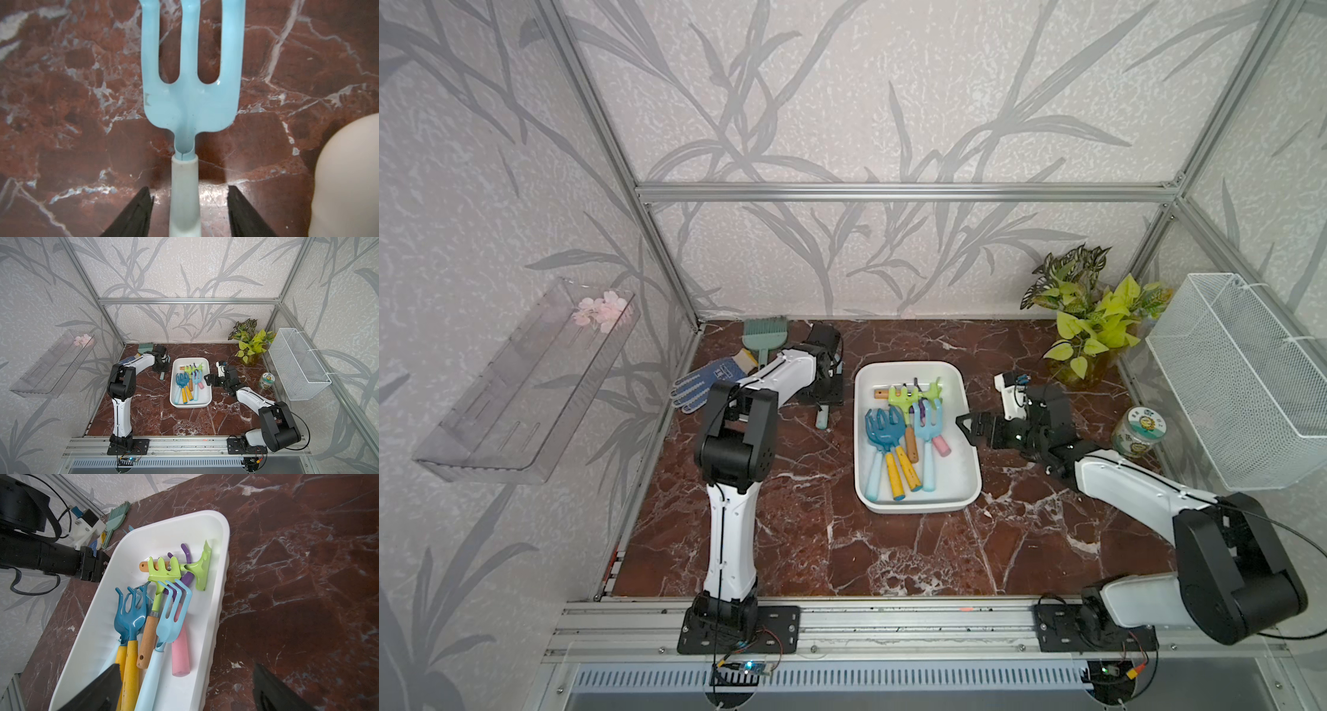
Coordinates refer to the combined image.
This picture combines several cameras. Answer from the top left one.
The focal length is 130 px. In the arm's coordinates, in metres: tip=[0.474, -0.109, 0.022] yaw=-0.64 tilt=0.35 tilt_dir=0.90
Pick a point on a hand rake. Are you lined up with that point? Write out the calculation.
Hand rake: pixel (190, 102)
Going straight down, the gripper lands at: (188, 193)
Error right in the picture ~ 0.002 m
Error up in the picture ~ 0.060 m
Picture right, in the arm's axes = (cos(yaw), sin(yaw)) = (cos(-0.64), sin(-0.64)) = (0.802, -0.597)
Picture up, in the arm's axes = (-sin(yaw), cos(yaw)) = (0.597, 0.802)
Move = error right * picture right + error up * picture up = 0.002 * (0.802, -0.597) + 0.060 * (0.597, 0.802) = (0.037, 0.047) m
New position = tip + move = (0.474, -0.109) + (0.037, 0.047) = (0.511, -0.062) m
Length of the move = sqrt(0.037**2 + 0.047**2) = 0.060 m
Lined up (within 0.02 m)? 0.060 >= 0.02, so no
